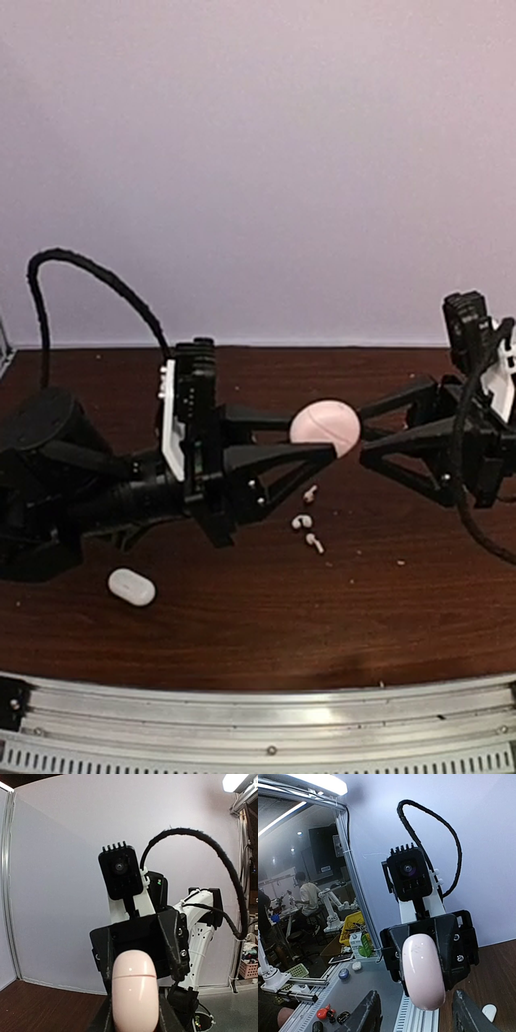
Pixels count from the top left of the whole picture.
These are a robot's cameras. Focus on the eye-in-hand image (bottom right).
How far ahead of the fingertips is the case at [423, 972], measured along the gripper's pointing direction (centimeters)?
roughly 0.7 cm

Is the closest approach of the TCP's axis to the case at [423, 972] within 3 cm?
yes

